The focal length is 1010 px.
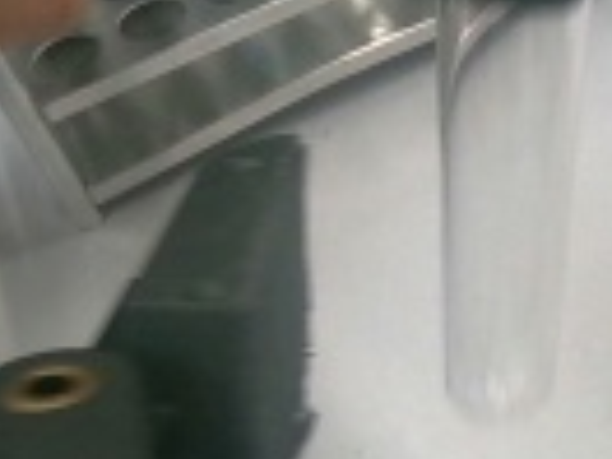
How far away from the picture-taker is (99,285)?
268 mm

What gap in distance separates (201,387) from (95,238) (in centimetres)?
20.8

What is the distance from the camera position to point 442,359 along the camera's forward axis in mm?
225

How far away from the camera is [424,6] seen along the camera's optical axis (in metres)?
0.285

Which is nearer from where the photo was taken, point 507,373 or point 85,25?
point 507,373

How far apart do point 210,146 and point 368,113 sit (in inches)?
1.79

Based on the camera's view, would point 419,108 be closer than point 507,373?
No

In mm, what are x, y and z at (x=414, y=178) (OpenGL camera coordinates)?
(29, 13, -265)

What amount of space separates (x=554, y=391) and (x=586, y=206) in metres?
0.054

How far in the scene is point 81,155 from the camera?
0.276 metres

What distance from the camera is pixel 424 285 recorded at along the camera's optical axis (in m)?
0.241

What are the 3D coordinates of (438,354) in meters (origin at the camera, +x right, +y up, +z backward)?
(0.030, -0.028, -0.226)

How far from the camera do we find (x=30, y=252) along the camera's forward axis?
283mm

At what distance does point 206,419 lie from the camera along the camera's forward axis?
79mm

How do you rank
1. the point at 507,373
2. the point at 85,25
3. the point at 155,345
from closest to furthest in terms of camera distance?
the point at 155,345, the point at 507,373, the point at 85,25

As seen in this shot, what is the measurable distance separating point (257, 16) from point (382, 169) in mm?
51

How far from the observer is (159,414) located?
3.12 inches
